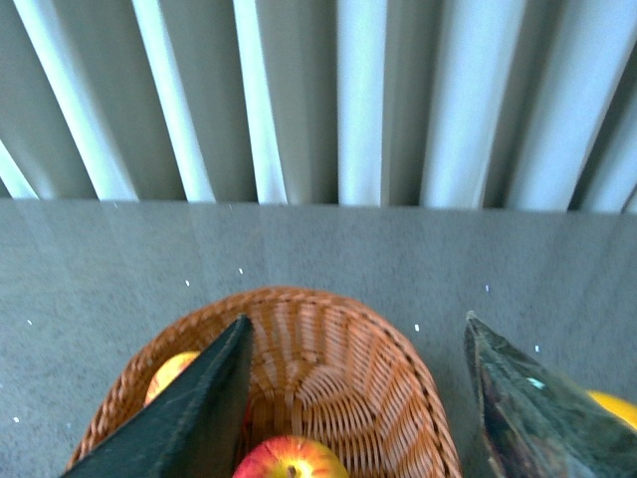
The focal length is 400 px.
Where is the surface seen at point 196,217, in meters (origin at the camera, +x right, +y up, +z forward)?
(-0.187, 0.043, 0.615)

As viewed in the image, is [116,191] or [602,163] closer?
[602,163]

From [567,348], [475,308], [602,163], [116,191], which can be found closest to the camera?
[567,348]

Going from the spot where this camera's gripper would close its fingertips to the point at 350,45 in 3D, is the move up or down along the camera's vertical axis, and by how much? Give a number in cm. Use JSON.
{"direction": "up", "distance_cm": 26.2}

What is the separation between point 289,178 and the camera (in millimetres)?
592

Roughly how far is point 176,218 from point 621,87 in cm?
63.6

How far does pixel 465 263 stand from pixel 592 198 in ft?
0.85

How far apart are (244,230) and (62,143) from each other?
13.15 inches

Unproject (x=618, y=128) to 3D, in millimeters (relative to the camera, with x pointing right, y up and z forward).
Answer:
(405, 156, 529)

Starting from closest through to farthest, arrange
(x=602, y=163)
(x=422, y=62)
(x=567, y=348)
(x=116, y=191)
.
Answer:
(x=567, y=348) < (x=422, y=62) < (x=602, y=163) < (x=116, y=191)

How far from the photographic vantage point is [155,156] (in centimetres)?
63.1

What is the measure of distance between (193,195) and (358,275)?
0.31 metres

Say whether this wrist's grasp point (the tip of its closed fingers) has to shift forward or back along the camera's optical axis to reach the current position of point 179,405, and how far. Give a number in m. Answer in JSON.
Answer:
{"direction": "back", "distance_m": 0.034}

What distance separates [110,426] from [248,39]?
0.42 metres

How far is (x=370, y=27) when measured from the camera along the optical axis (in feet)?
1.50

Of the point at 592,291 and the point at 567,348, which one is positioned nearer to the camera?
the point at 567,348

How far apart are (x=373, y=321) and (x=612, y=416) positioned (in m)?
0.26

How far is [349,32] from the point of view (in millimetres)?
469

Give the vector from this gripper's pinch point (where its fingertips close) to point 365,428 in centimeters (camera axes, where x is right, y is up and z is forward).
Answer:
(2.9, -12.1, 20.6)

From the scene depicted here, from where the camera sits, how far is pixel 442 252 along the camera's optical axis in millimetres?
521

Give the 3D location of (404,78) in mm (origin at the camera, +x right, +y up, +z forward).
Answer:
(114, 217, 515)

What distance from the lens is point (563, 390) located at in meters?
0.07

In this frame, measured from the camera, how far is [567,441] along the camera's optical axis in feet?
0.20

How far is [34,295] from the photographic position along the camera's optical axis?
0.48 meters

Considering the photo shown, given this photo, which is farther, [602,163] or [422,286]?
[602,163]

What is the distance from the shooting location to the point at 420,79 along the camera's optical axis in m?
0.53

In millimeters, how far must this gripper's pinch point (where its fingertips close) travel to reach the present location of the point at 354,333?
241
